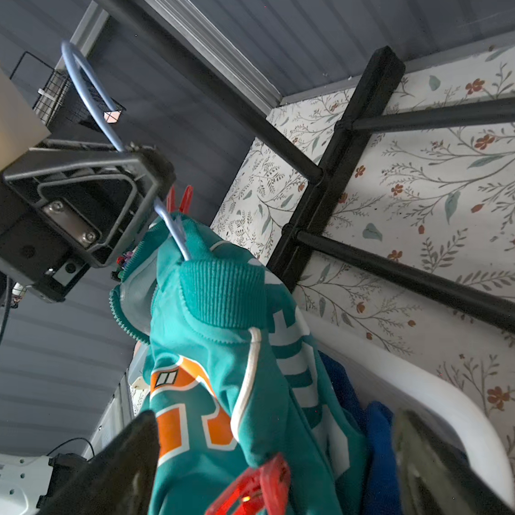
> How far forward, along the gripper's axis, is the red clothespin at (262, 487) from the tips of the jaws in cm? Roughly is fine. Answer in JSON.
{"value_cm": 1}
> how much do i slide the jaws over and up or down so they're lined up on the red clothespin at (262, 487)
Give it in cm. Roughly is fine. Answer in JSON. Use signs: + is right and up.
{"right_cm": -1, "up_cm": -5}
